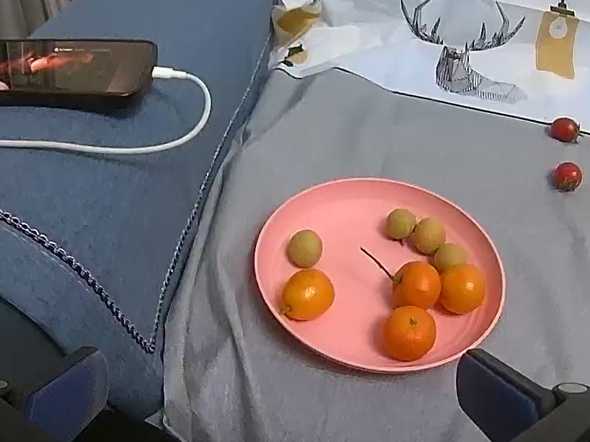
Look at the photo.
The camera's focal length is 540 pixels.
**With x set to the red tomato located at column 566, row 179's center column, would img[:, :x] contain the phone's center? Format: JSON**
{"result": "yes"}

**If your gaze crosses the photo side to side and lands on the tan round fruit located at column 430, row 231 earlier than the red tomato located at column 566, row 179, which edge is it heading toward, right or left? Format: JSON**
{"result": "right"}

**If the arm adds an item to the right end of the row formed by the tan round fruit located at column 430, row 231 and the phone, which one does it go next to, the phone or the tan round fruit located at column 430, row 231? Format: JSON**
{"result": "the tan round fruit"}

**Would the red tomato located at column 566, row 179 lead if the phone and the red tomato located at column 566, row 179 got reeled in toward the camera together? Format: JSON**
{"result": "no"}

